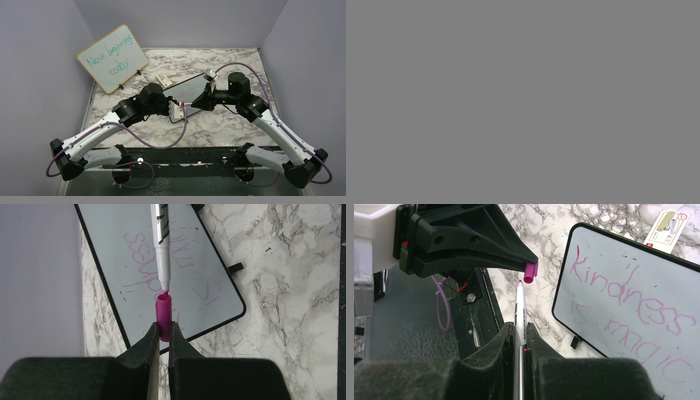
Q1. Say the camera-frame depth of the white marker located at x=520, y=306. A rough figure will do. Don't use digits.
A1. Sixteen centimetres.

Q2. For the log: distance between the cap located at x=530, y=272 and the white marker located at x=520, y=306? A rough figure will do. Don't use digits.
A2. Six centimetres.

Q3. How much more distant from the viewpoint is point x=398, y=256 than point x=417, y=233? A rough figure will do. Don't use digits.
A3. Two centimetres.

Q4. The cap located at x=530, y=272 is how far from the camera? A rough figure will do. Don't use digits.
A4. Twenty centimetres.

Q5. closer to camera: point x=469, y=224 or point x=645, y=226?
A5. Point x=469, y=224.

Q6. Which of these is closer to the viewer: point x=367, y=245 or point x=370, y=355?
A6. Point x=367, y=245.

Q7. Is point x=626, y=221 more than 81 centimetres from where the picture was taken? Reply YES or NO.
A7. NO.

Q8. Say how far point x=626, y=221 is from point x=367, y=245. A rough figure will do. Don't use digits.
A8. Fifty-one centimetres.

